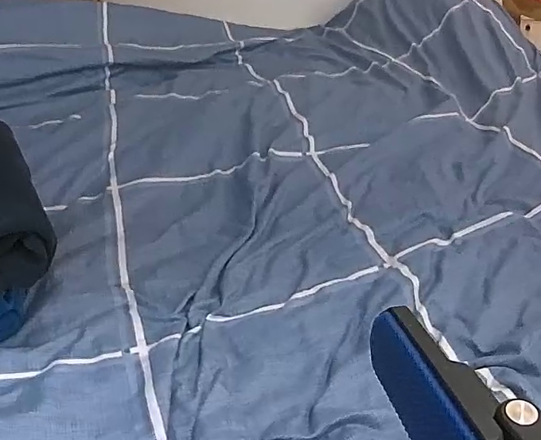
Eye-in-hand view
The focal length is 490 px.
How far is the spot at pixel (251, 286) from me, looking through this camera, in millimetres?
Approx. 503 mm

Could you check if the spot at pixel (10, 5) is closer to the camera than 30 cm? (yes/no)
No

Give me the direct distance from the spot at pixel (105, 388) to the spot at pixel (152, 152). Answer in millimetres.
Approx. 411 mm

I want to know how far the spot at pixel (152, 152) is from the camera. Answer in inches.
Approx. 27.7 in

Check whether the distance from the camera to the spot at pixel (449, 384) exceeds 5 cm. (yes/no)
Yes

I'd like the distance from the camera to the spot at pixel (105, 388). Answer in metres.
Approx. 0.377 m

